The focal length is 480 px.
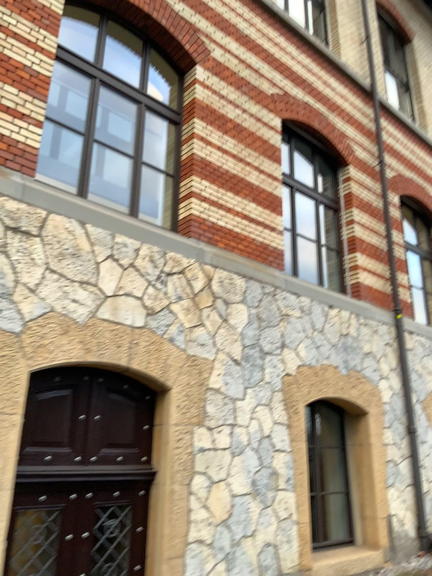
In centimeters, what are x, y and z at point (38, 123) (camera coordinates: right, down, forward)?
(-159, -142, 430)

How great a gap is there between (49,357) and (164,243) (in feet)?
5.44

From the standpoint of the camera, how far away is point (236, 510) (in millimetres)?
4559

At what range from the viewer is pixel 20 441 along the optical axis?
142 inches

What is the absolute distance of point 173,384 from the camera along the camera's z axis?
4.45 metres

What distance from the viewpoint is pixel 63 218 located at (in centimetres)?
407

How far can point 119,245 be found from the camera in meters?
4.40

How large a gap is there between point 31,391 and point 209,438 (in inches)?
67.3

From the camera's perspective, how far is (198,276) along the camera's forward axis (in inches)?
195

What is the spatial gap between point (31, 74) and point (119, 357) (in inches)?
106

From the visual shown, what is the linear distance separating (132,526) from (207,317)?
2.02 m

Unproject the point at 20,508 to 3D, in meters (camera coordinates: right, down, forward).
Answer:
(-1.44, 1.68, 3.54)

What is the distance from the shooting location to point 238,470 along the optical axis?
15.4 feet

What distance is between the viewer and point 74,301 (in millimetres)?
3975

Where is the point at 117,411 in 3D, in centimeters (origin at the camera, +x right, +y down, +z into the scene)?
(-88, 116, 429)

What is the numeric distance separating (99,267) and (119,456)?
167 centimetres

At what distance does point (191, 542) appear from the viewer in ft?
13.6
